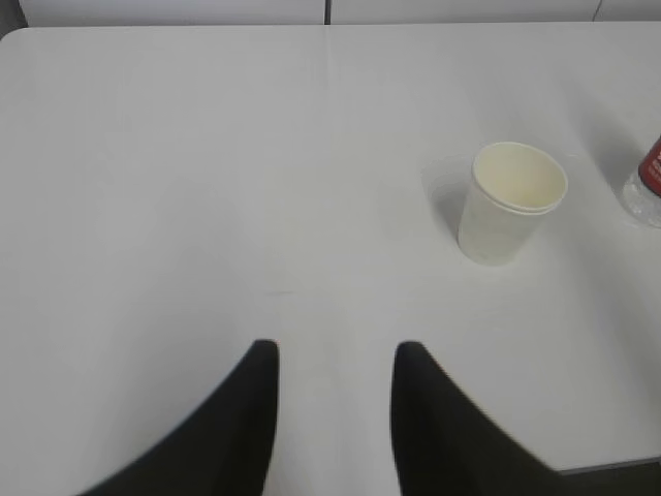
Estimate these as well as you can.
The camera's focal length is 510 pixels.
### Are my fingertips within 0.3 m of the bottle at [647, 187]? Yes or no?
No.

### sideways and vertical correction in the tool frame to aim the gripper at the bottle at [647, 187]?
Right by 0.273 m, down by 0.053 m.

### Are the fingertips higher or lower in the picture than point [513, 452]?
Higher.

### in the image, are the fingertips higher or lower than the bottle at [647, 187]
Lower.

